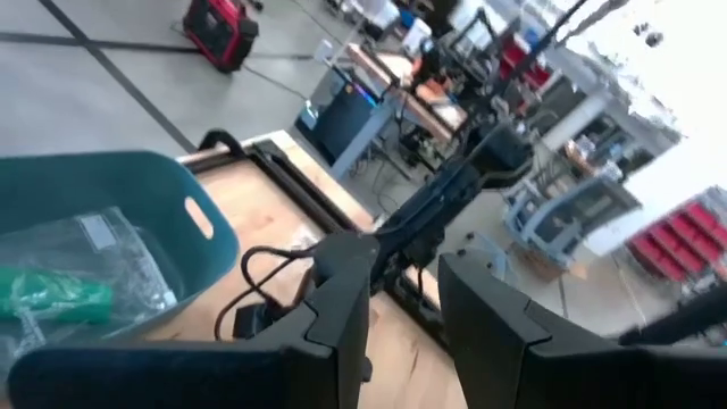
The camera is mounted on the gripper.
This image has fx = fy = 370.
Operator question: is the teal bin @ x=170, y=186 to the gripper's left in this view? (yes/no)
yes
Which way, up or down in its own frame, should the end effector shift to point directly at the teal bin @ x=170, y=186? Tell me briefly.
It's down.
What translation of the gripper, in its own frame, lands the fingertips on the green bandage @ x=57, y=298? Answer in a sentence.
The TCP reaches the green bandage @ x=57, y=298 after a tool-frame translation of 315 millimeters to the left, 151 millimeters down and 209 millimeters forward.
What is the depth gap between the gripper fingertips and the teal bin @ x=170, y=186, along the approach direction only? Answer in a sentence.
The approach-axis offset between the TCP and the teal bin @ x=170, y=186 is 349 millimeters.
